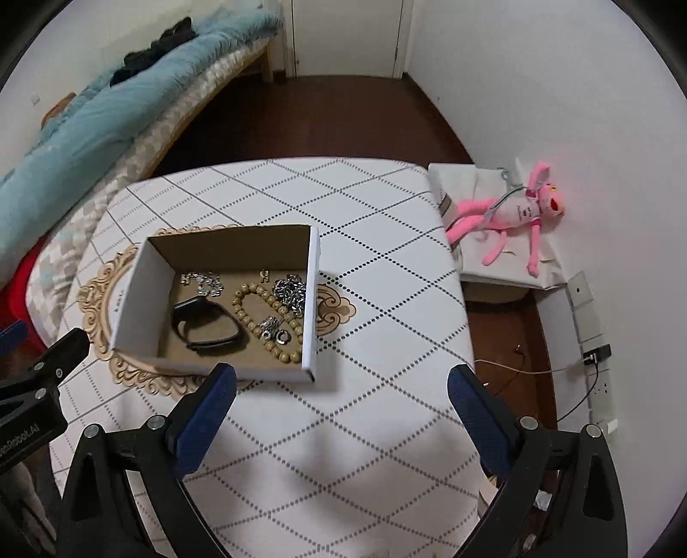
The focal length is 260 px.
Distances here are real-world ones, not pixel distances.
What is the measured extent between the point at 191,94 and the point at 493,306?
47.39 inches

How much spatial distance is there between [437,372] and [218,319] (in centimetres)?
22.1

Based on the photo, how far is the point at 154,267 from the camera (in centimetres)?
22.5

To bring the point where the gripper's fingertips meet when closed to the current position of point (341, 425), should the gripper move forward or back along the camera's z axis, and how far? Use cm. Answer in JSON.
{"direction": "forward", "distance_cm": 8.1}

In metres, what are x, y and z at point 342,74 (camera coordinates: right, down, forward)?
(0.008, -1.743, 1.603)

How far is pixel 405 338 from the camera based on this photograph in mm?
247

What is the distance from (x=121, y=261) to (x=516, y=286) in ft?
2.826

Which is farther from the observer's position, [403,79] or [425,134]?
[403,79]

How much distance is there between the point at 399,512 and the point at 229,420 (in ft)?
0.578

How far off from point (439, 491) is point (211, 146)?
1529 mm

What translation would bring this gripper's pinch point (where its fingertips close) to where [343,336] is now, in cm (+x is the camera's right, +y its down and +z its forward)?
(0.1, 0.5, 11.8)

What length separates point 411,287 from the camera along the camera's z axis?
27.1 centimetres

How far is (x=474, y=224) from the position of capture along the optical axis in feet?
2.024

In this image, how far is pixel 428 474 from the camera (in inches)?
7.42

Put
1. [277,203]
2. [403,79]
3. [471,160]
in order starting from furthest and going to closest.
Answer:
[403,79] → [471,160] → [277,203]

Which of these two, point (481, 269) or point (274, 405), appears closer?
point (274, 405)

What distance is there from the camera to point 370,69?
5.085 ft

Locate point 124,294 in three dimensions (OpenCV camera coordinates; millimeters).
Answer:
(-197, 3, 180)

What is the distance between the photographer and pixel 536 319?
25.62 inches

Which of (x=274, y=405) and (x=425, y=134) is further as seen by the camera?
(x=425, y=134)

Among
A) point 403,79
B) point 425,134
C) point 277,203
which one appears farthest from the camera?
point 403,79

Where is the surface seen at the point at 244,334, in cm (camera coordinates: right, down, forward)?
(-9.3, 4.1, 24.2)

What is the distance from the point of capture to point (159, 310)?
234mm

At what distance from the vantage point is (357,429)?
0.685ft

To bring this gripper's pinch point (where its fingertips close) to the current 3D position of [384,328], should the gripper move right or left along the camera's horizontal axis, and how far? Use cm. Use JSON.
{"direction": "right", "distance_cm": 4.0}

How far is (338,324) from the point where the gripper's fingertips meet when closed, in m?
0.123

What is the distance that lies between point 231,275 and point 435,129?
1465 mm
